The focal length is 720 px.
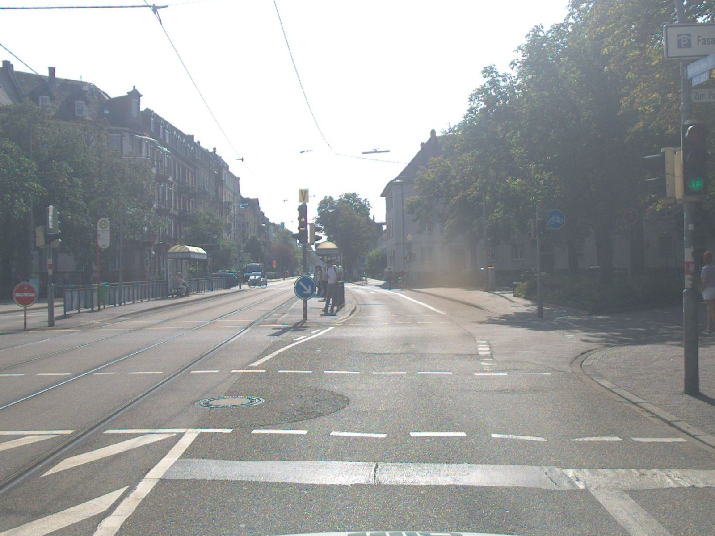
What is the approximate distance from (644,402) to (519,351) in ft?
16.8

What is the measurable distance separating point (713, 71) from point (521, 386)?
4268 millimetres

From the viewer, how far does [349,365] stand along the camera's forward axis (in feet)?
38.2

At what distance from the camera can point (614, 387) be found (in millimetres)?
9299

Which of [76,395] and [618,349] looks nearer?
[76,395]

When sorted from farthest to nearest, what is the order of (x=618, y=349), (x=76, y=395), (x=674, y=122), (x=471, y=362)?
(x=674, y=122)
(x=618, y=349)
(x=471, y=362)
(x=76, y=395)

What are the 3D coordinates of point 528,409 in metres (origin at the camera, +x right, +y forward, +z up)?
(1.87, 7.89, -1.48)

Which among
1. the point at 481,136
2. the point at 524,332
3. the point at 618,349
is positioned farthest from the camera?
the point at 481,136

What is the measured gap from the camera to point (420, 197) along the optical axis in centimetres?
7222

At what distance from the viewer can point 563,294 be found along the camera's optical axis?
2748 centimetres

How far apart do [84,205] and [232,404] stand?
43509 mm

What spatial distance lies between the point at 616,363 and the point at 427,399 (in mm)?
4415

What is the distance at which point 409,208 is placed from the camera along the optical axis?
71026 mm

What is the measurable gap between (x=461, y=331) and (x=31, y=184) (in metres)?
31.5

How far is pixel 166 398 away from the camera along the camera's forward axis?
8.49 meters

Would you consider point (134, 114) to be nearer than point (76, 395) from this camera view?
No

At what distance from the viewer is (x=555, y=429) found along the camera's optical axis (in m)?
6.96

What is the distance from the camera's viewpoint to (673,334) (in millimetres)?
15854

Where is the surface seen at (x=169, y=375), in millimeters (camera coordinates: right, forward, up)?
(-2743, 10542, -1490)

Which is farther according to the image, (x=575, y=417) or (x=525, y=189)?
(x=525, y=189)

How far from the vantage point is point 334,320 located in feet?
70.1

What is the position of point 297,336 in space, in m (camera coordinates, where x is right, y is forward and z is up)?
(-1.40, 16.74, -1.52)

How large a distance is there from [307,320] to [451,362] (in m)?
8.90
